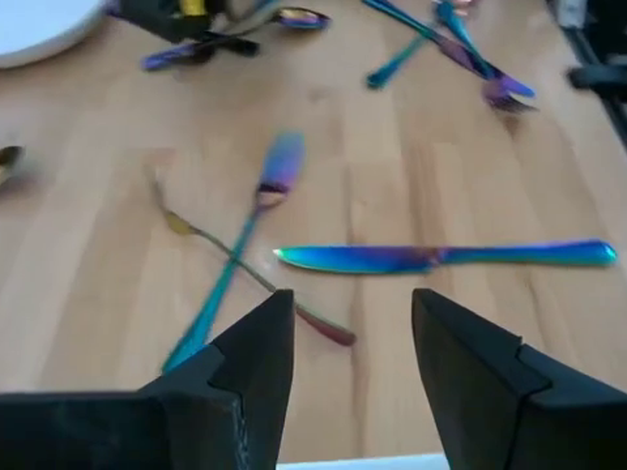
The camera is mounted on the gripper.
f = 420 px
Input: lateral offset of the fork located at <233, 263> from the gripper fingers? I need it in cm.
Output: 7.1 centimeters to the left
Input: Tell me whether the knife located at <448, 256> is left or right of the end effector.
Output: Right
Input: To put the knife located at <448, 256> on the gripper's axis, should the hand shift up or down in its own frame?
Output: Down
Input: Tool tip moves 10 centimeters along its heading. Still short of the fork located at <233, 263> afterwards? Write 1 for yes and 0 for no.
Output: 1
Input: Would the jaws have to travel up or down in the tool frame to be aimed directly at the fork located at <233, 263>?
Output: Down
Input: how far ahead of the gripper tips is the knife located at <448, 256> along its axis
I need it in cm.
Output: Around 17.1 centimeters
